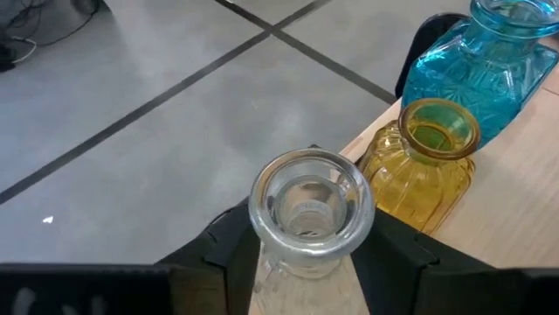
how far is the amber vase @ (416, 164) off the gripper centerline, left or right (cm)? Use signs: + is right. 5.5
would 2cm of forward travel leave the gripper short of the amber vase @ (416, 164)
Answer yes or no. yes
